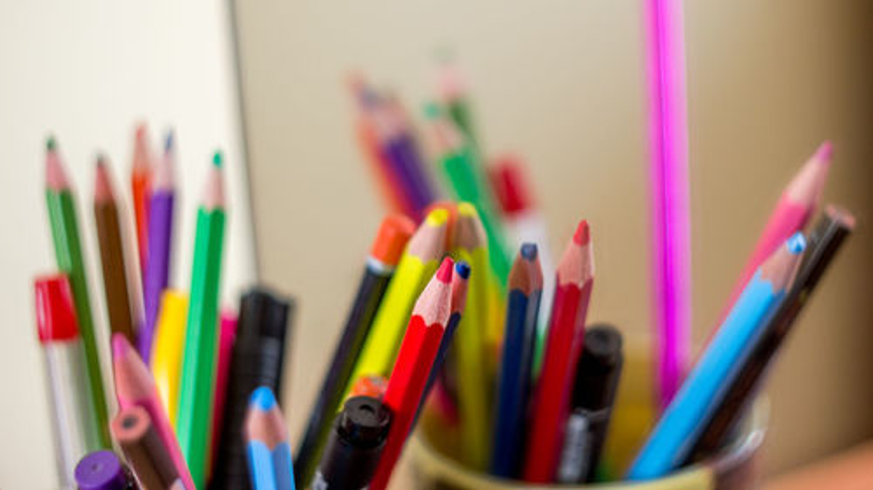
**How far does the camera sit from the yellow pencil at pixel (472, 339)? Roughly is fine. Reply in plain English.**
Measured from the camera, the yellow pencil at pixel (472, 339) is 332 mm away.

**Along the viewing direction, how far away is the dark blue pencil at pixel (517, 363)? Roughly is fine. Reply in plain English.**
Along the camera's viewing axis, the dark blue pencil at pixel (517, 363) is 318 mm out.

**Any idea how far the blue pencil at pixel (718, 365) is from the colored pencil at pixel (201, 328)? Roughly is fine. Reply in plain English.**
Between the blue pencil at pixel (718, 365) and the colored pencil at pixel (201, 328), the distance is 116 mm.

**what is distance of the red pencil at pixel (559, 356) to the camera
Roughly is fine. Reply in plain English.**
From where the picture was taken, the red pencil at pixel (559, 356) is about 313 mm away.

